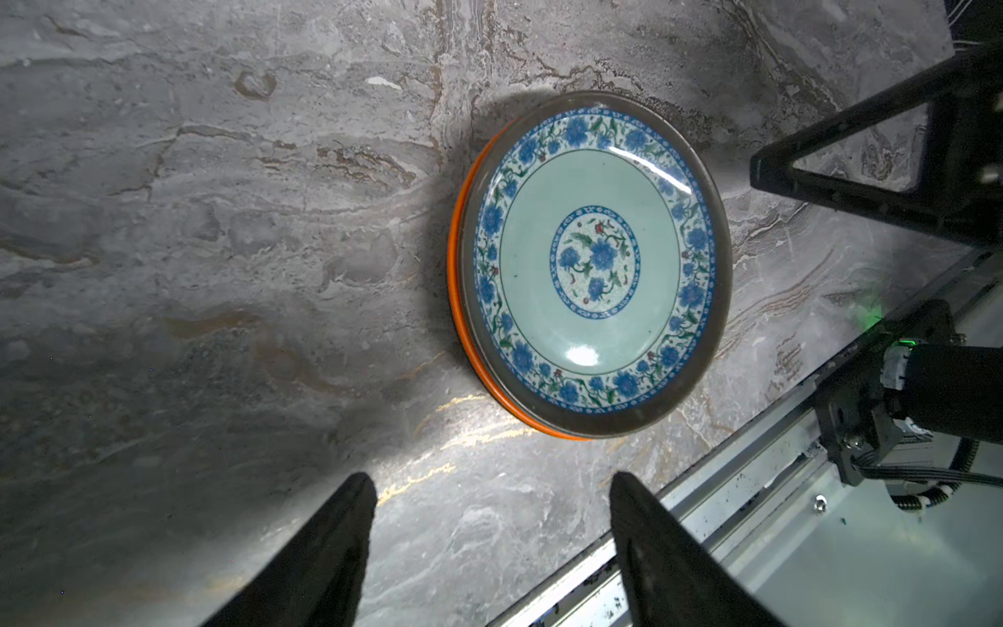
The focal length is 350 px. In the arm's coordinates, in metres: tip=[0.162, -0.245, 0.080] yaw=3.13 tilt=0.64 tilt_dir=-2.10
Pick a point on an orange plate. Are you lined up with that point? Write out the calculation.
Orange plate: pixel (492, 386)
Going straight down, the gripper lands at: (434, 423)
Error right in the picture ~ 0.019 m
Error up in the picture ~ 0.019 m
Picture right, in the arm's axes = (cos(yaw), sin(yaw)) = (cos(3.13), sin(3.13)) = (-1.000, 0.012)
Picture up, in the arm's axes = (-sin(yaw), cos(yaw)) = (-0.012, -1.000)
Move = error right * picture right + error up * picture up = 0.019 * (-1.000, 0.012) + 0.019 * (-0.012, -1.000) = (-0.019, -0.019) m
Target = tip + move = (0.162, -0.245) + (-0.019, -0.019) = (0.143, -0.264) m
Distance to move = sqrt((-0.019)**2 + (-0.019)**2) = 0.027 m
Lined up (within 0.02 m)? 0.027 >= 0.02, so no
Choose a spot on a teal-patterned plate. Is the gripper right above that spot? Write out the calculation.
Teal-patterned plate: pixel (597, 246)
Going straight down, the gripper lands at: (434, 423)
Error right in the picture ~ 0.078 m
Error up in the picture ~ 0.080 m
Picture right, in the arm's axes = (cos(yaw), sin(yaw)) = (cos(3.13), sin(3.13)) = (-1.000, 0.012)
Picture up, in the arm's axes = (-sin(yaw), cos(yaw)) = (-0.012, -1.000)
Move = error right * picture right + error up * picture up = 0.078 * (-1.000, 0.012) + 0.080 * (-0.012, -1.000) = (-0.079, -0.079) m
Target = tip + move = (0.162, -0.245) + (-0.079, -0.079) = (0.083, -0.324) m
Distance to move = sqrt((-0.079)**2 + (-0.079)**2) = 0.112 m
Lined up (within 0.02 m)? 0.112 >= 0.02, so no
